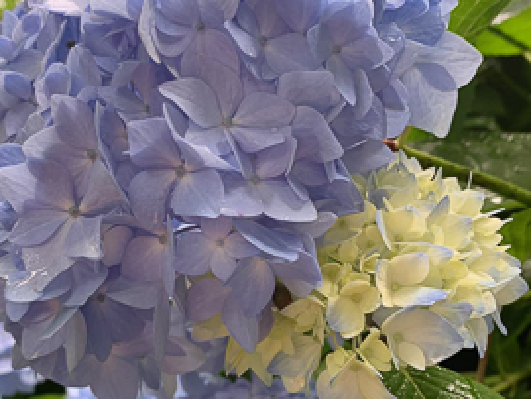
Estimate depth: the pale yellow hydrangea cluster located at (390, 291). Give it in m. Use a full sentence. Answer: Looking through the camera, the pale yellow hydrangea cluster located at (390, 291) is about 0.392 metres away.
